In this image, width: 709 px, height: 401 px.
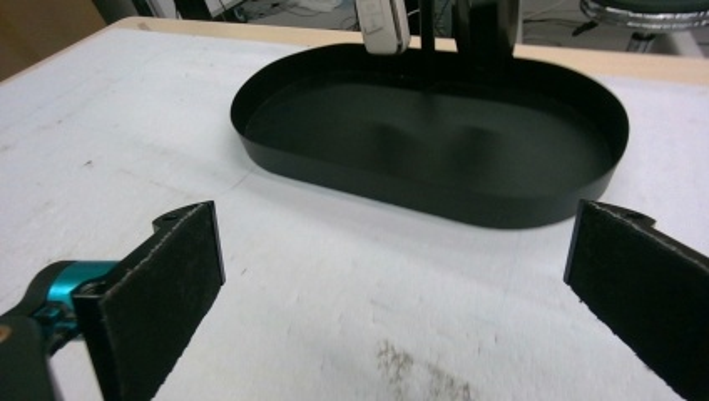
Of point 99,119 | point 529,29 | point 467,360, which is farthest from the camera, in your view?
point 529,29

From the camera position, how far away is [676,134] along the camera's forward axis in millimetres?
250

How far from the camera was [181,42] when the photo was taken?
0.499 m

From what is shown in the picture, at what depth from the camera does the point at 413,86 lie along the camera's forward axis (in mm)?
333

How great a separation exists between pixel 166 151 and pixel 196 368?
21.1 cm

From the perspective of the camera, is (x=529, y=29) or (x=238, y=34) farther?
(x=529, y=29)

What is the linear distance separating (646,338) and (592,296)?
0.047ft

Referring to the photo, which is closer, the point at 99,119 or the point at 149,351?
the point at 149,351

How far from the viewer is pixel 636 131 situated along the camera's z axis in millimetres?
258

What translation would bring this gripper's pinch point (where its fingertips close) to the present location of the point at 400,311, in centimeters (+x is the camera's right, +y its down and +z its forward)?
(1.6, 5.1, 8.2)

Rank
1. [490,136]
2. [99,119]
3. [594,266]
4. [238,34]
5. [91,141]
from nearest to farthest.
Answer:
[594,266] → [490,136] → [91,141] → [99,119] → [238,34]

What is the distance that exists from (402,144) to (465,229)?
3.63 inches

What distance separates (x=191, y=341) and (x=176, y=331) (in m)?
0.147

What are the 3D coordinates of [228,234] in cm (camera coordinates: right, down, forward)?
(-8.6, 2.3, 24.9)

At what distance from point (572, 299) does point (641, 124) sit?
164 millimetres

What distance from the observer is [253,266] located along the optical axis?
0.746 ft

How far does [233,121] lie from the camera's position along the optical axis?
0.293 m

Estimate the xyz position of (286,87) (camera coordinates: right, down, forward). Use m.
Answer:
(-0.067, -0.113, 0.363)

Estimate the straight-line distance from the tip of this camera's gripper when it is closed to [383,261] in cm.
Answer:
10.8

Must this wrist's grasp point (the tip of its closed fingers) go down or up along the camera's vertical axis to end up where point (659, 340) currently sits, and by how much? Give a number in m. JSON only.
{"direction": "down", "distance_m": 0.018}

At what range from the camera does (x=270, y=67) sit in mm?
342

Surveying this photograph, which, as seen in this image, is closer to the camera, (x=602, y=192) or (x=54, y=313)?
(x=54, y=313)

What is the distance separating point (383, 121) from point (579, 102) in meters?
0.149

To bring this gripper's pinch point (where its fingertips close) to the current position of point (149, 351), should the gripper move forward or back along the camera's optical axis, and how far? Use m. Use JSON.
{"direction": "back", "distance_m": 0.049}

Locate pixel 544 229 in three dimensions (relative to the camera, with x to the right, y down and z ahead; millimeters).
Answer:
(113, 17, 215)

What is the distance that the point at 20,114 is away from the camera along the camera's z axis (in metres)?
0.424

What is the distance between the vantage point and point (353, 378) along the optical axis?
17.4 centimetres
